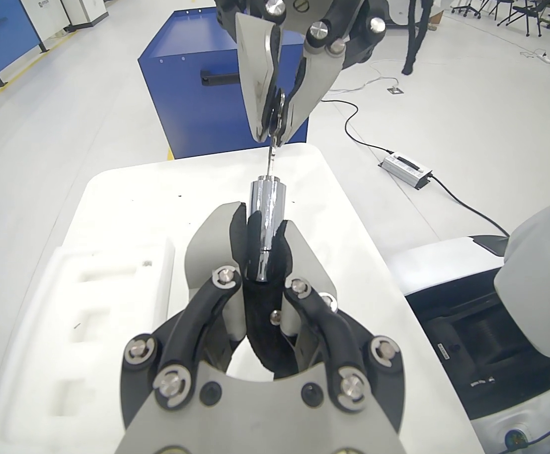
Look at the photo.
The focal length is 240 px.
### How far apart, point to point, are the chrome lock at x=267, y=204 and the spot at x=192, y=122? A rough figure will do.
24 inches

### What's the distance to the chrome lock at x=267, y=204 from the camera position? A rough figure will do.
5 inches

### Is the spot at x=294, y=113 less than 10 inches from the camera? (yes/no)
yes

### Please tell me the depth of the spot at x=432, y=438 as seen from the camera. A rough figure will do.
11 inches

### Which sits closer to the camera, the spot at x=138, y=410 or the spot at x=507, y=377, in this frame?
the spot at x=138, y=410

